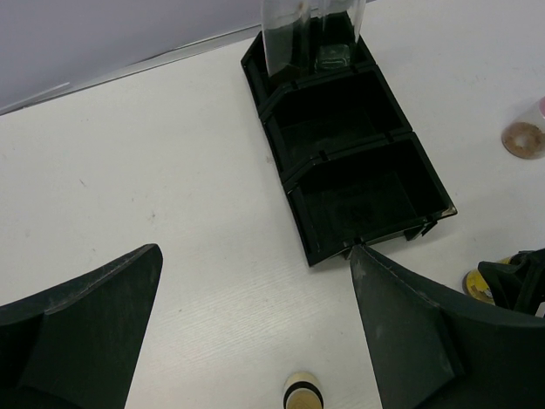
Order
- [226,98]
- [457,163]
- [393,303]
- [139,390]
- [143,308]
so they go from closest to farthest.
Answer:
[393,303] < [143,308] < [139,390] < [457,163] < [226,98]

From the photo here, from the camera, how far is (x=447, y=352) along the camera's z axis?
70mm

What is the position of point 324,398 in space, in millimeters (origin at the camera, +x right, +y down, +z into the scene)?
(61, 225, 390)

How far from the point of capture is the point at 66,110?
0.587 metres

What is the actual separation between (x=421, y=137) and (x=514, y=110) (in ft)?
0.515

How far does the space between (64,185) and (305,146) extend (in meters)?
0.380

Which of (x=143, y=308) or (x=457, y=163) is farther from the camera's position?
(x=457, y=163)

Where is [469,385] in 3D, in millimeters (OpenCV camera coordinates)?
(38, 34, 64)

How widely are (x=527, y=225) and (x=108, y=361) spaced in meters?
0.533

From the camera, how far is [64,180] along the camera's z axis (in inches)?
20.82

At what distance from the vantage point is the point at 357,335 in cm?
41.5

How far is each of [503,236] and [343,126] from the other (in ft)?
0.886

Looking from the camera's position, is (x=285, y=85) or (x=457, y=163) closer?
(x=285, y=85)

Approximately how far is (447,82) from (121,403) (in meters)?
0.625

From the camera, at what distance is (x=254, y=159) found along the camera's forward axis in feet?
1.721

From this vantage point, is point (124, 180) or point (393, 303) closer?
point (393, 303)

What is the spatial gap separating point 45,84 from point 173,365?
21.57 inches

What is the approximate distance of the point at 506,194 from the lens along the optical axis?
478 mm

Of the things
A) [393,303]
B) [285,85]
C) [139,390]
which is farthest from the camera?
[285,85]

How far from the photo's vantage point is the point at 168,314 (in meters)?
0.438

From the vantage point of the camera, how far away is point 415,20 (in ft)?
2.041

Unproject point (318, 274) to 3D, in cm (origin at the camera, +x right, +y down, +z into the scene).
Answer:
(6.1, 9.2, 44.9)

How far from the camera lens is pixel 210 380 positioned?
0.403 m
